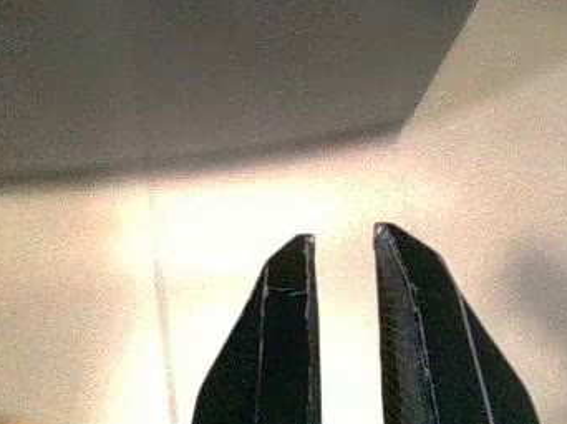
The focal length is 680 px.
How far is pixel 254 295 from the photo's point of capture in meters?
0.092

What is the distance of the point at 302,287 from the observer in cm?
9.3

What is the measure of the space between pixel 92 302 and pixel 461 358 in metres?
0.730

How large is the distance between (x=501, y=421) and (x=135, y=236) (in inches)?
29.22

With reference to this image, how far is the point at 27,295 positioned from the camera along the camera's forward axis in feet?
2.500

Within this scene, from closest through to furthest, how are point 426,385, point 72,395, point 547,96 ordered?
point 426,385 → point 72,395 → point 547,96

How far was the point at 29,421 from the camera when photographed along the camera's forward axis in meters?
0.722

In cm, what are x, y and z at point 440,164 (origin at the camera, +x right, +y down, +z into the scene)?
(18.7, -5.7, 82.3)

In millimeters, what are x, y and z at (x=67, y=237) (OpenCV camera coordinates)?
(-253, 30, 784)

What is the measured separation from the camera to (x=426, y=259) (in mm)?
95

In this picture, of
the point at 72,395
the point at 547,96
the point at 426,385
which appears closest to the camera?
the point at 426,385

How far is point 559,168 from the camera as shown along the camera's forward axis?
32.53 inches

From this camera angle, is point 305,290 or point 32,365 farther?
point 32,365

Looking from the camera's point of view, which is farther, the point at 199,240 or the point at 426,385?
the point at 199,240

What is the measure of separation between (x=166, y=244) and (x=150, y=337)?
4.19 inches

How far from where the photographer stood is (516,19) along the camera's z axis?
0.888m

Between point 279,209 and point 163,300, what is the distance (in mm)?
170

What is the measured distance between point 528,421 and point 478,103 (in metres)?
0.820

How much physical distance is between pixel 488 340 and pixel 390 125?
0.737 metres

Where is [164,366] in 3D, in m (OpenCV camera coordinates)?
(-0.131, 0.169, 0.747)

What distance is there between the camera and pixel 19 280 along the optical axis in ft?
2.514

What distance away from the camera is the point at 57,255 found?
2.551 ft
